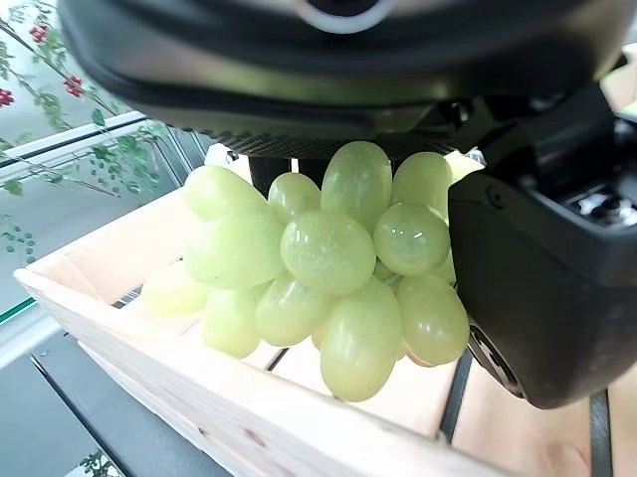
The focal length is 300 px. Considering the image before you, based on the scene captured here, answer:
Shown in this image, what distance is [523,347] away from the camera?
0.069m

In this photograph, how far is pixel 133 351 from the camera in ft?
0.388

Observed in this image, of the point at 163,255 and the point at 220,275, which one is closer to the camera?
the point at 220,275

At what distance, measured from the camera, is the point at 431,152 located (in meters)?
0.088

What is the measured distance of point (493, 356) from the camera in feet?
0.266

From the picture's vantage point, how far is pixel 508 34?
0.040 metres

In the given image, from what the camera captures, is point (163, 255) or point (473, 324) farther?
point (163, 255)

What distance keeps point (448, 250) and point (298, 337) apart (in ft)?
0.158

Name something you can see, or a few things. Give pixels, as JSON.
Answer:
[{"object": "green grapes", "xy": [318, 258]}]

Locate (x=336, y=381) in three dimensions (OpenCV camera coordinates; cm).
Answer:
(0.1, 3.5, 7.7)

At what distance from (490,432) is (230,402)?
147 mm

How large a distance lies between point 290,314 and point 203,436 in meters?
0.126

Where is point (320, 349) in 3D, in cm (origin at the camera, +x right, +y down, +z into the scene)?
(-0.3, 2.9, 8.5)

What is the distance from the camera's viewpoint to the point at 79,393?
29.6cm

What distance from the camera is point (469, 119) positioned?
57 mm

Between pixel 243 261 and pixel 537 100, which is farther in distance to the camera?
pixel 243 261

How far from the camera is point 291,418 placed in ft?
0.222

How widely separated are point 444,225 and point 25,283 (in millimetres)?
264
